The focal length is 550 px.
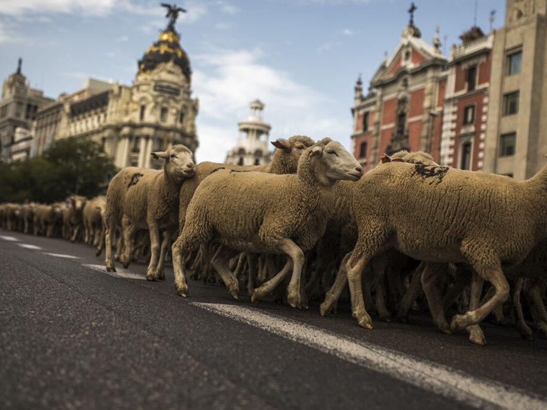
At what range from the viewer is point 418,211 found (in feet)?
16.1

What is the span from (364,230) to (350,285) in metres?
0.55

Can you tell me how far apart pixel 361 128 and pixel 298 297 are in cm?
3776

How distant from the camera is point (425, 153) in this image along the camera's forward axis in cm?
743

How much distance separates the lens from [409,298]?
5707mm

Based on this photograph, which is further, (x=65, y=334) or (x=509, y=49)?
(x=509, y=49)

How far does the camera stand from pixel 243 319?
14.4ft

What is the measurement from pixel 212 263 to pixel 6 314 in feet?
9.64

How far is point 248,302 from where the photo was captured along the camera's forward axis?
5937 mm

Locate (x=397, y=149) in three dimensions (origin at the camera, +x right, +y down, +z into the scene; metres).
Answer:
(7.97, -3.54, 35.00)

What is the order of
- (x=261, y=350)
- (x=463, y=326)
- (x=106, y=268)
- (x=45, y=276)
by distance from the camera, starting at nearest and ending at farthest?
1. (x=261, y=350)
2. (x=463, y=326)
3. (x=45, y=276)
4. (x=106, y=268)

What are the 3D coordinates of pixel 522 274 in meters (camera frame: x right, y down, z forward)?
(2.42, 0.68, 5.26)

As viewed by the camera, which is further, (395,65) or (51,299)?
(395,65)

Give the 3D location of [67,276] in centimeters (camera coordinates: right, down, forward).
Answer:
(-248, 86, 673)

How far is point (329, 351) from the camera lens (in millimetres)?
3395

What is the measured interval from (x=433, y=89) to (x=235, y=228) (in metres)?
31.4

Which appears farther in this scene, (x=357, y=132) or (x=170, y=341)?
(x=357, y=132)

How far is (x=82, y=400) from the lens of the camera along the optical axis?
6.95 feet

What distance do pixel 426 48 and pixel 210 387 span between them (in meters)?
37.5

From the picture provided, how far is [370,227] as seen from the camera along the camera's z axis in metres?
5.21

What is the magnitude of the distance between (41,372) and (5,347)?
519 mm

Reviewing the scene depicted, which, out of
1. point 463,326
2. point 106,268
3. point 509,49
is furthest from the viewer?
point 509,49

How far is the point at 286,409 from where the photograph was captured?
2.19 metres
